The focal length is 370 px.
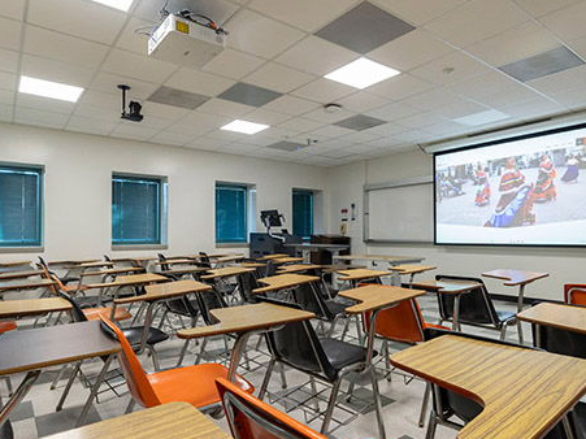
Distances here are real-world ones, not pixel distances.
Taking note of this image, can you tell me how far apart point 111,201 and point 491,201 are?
22.2 feet

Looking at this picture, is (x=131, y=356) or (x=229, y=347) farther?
(x=229, y=347)

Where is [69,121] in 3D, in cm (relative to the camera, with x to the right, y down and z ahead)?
(-344, -151, 595)

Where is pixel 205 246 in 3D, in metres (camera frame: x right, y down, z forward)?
(-1.78, 0.57, 7.78)

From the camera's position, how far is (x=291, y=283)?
10.3 ft

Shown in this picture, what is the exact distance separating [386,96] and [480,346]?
13.4 feet

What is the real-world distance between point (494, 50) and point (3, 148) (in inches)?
270

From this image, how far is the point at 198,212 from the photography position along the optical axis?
25.4 ft

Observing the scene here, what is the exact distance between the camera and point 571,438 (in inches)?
42.7

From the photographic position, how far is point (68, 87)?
4665 millimetres

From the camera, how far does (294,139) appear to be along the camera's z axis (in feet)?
23.2

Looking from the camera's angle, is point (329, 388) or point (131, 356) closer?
point (131, 356)

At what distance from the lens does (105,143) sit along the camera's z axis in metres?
6.86

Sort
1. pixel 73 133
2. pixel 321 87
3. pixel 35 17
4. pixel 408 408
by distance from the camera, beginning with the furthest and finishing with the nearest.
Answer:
1. pixel 73 133
2. pixel 321 87
3. pixel 35 17
4. pixel 408 408

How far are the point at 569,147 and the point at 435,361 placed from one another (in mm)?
5733

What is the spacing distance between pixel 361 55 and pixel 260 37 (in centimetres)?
103

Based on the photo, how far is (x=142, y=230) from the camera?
743 centimetres

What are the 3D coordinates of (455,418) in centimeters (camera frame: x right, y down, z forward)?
(104, 127, 229)

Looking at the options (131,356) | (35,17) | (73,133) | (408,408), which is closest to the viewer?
(131,356)

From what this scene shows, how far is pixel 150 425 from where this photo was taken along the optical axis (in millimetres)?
846

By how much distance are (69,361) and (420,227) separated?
7.29 meters

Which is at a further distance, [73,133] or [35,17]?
[73,133]

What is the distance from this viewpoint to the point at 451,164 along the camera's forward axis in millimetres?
6948
